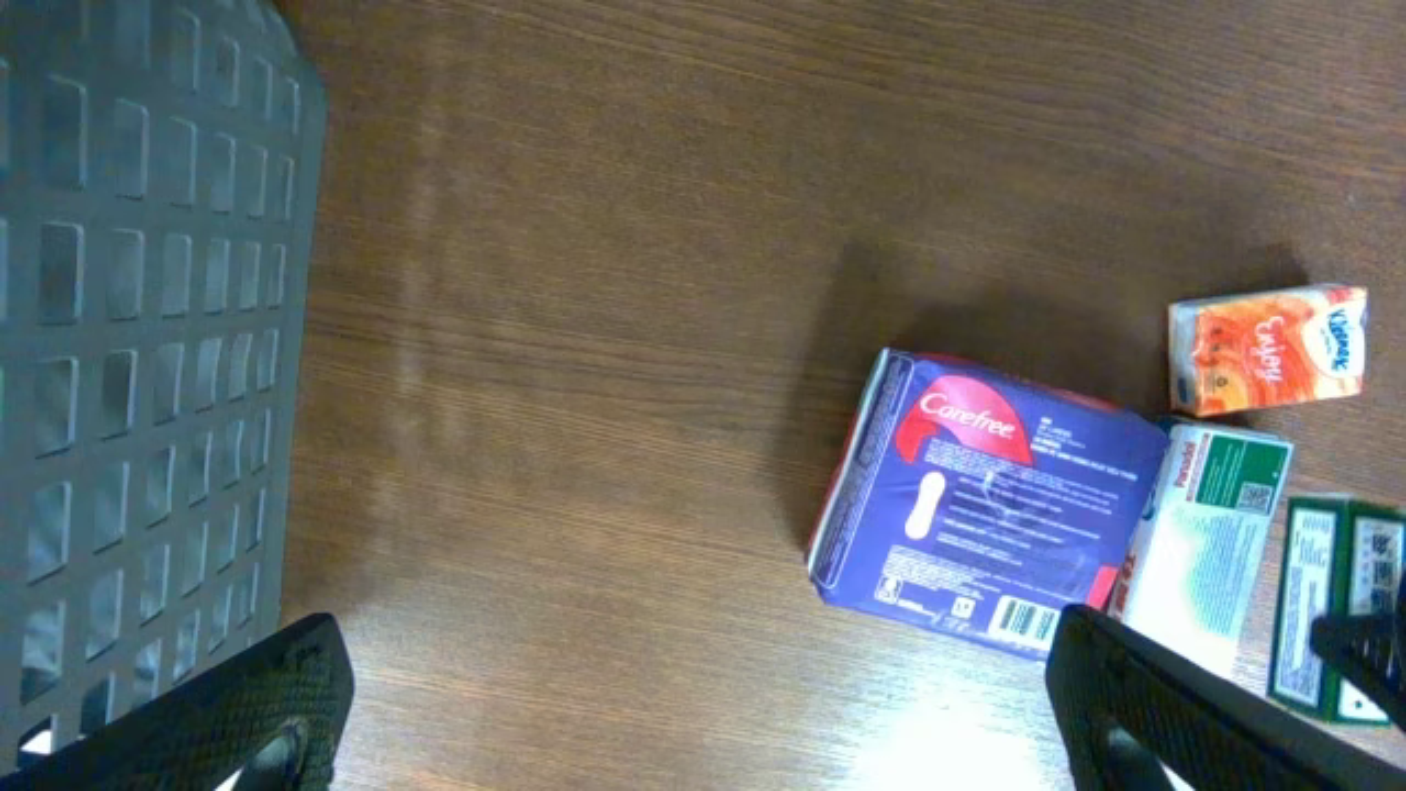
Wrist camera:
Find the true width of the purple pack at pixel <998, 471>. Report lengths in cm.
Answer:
Approx. 12.7 cm.
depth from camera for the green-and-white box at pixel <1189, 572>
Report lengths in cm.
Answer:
Approx. 34.4 cm.
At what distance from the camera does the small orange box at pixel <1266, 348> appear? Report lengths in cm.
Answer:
Approx. 32.4 cm.
